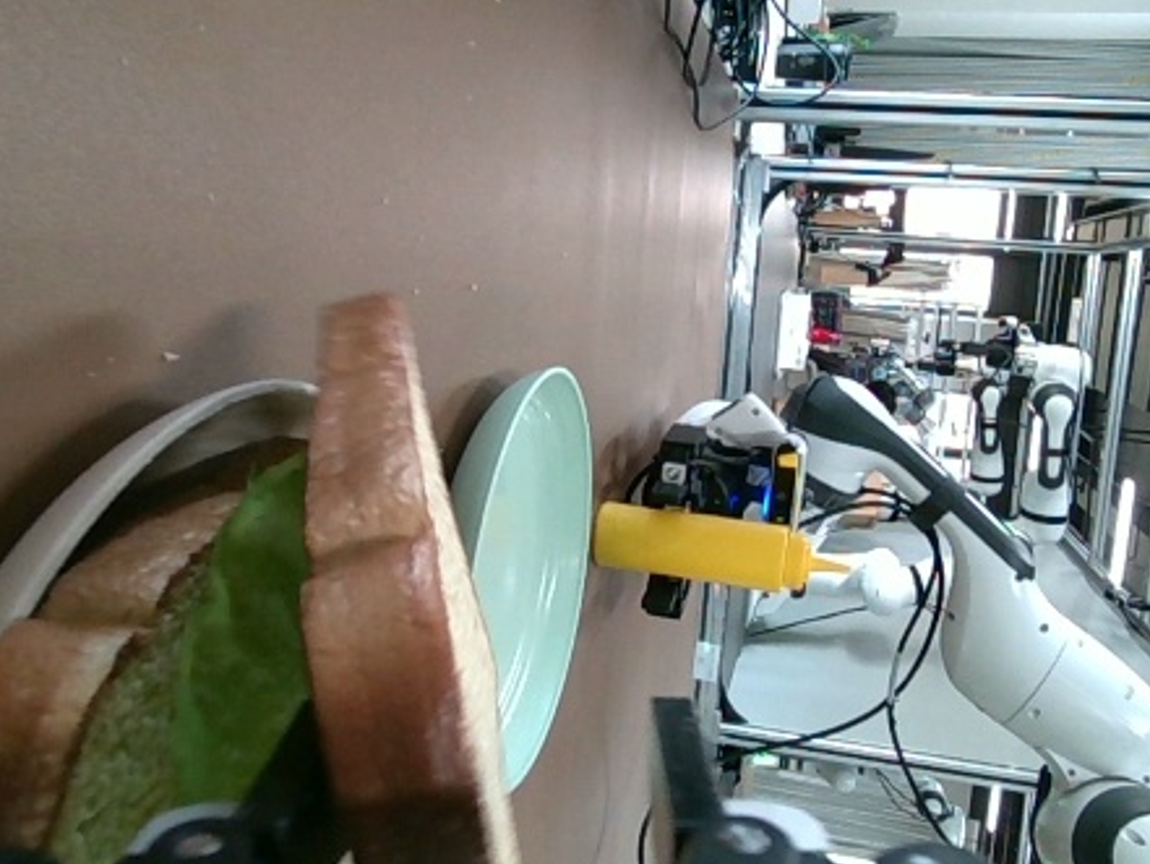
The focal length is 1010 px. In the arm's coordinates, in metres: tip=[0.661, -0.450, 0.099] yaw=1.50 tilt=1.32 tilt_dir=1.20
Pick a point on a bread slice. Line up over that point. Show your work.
Bread slice: at (402, 664)
Where the gripper would land: (189, 693)
Error right in the image ≈ -0.027 m (as if seen from straight overhead; perspective puts the point's pixel right of the landing spot)
Error up in the image ≈ 0.037 m
Image right, in the arm's axes = (cos(yaw), sin(yaw)) = (cos(1.50), sin(1.50)) = (0.071, 0.997)
Image up, in the arm's axes = (-sin(yaw), cos(yaw)) = (-0.997, 0.071)
Move = error right × image right + error up × image up = -0.027 × (0.071, 0.997) + 0.037 × (-0.997, 0.071) = (-0.039, -0.024) m
New position = tip + move = (0.661, -0.450) + (-0.039, -0.024) = (0.622, -0.474) m
Distance to move = √((-0.039)² + (-0.024)²) = 0.046 m
Lined up before the move (within 0.02 m)? 0.046 ≥ 0.02, so no
